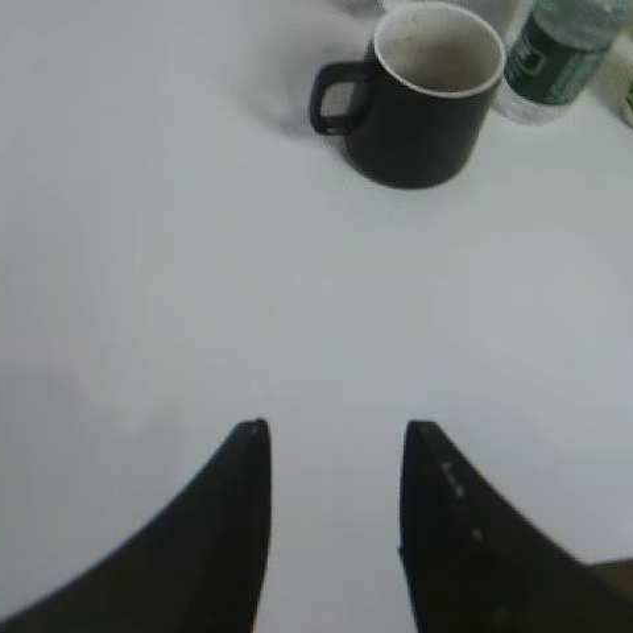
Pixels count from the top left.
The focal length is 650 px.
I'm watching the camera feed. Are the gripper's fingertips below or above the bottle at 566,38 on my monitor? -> below
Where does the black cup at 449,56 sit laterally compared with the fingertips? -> 7.8 centimetres to the right
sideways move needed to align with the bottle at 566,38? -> 14.9 centimetres to the right
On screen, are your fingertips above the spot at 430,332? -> no
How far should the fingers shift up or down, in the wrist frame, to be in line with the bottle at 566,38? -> 7.8 centimetres up
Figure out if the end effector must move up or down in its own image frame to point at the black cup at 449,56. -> up
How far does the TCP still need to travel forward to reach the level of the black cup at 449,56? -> 35.9 centimetres
